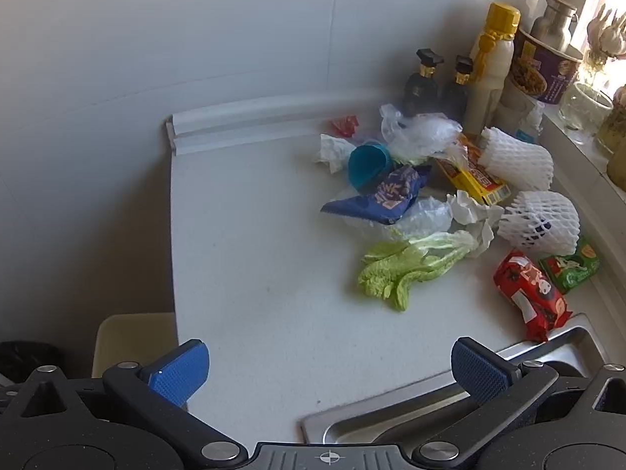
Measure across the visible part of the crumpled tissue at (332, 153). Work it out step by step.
Physical span ≈ 4.5 cm
Edge pixels: (319, 146), (347, 161)
Apparent span = sqrt((347 - 319)^2 + (161 - 146)^2) = 32 px
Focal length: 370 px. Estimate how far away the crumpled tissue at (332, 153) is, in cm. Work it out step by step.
Depth = focal length * physical span / apparent span = 370 * 4.5 / 32 = 52.0 cm
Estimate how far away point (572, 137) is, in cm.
47.0
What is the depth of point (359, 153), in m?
0.492
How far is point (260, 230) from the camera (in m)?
0.453
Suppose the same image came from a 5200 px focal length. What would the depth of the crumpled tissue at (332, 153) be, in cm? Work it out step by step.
Depth = focal length * physical span / apparent span = 5200 * 4.5 / 32 = 731.2 cm
